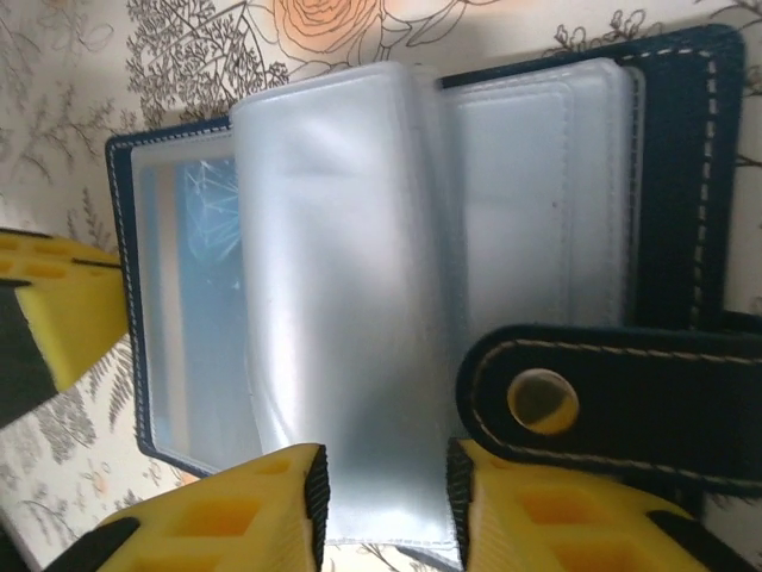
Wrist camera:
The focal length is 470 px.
If the gripper moved left, as seen from its wrist camera, would that carry it toward the blue card at x=203, y=299?
yes
Would the test x < width / 2 evaluate to true for the blue card at x=203, y=299?
yes
